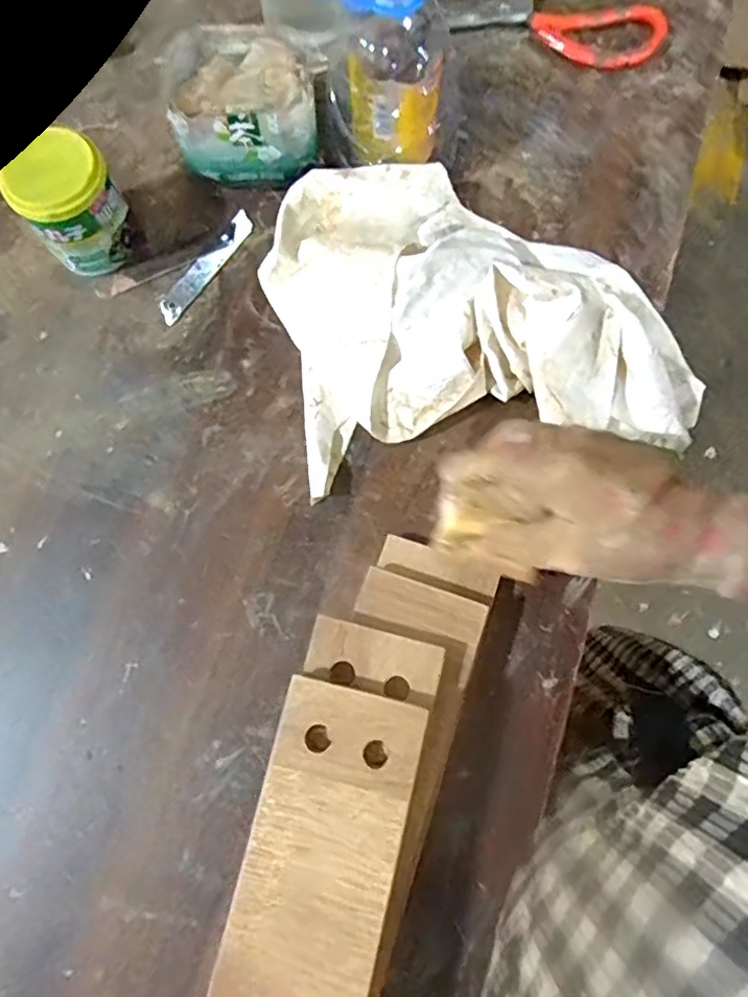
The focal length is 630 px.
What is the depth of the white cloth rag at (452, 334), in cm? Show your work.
Edge pixels: (302, 385), (703, 385)
Physical size ≈ 27.2 cm
Size in pixels = 703 − 302 = 401 px
Distance = focal length × physical size ÷ size in pixels = 630 × 27.2 ÷ 401 = 42.7 cm
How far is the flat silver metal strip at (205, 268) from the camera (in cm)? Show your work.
Edge pixels: (248, 217), (162, 318)
Physical size ≈ 9.9 cm
Size in pixels = √((248 − 162)² + (318 − 217)²) = 133 px
Distance = focal length × physical size ÷ size in pixels = 630 × 9.9 ÷ 133 = 46.9 cm
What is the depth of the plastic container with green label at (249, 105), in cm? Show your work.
Edge pixels: (240, 24), (239, 186)
Physical size ≈ 11.8 cm
Size in pixels = √((240 − 239)² + (186 − 24)²) = 162 px
Distance = focal length × physical size ÷ size in pixels = 630 × 11.8 ÷ 162 = 45.9 cm
